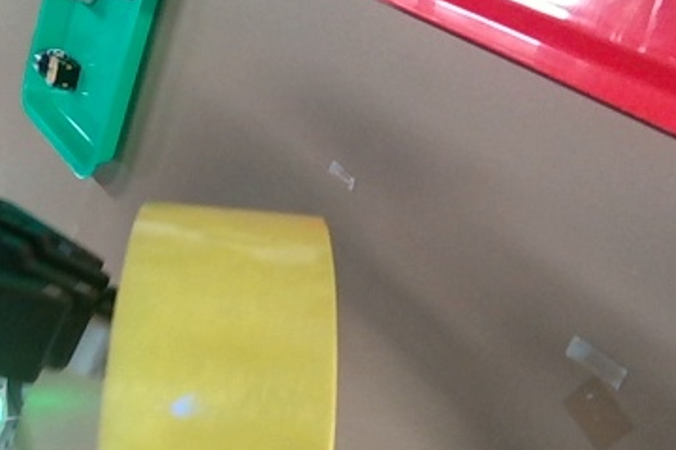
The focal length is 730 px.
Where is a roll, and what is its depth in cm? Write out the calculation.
Position in the image: (215, 403)
Endpoints: (100, 408), (333, 426)
Size in the image = √((333 - 100)² + (426 - 408)²) = 234 px
True size ≈ 4.7 cm
Distance from the camera = focal length × true size / size in the image = 730 × 4.7 / 234 = 14.7 cm
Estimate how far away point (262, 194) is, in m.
0.571
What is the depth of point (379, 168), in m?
0.475
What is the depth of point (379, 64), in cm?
48.1
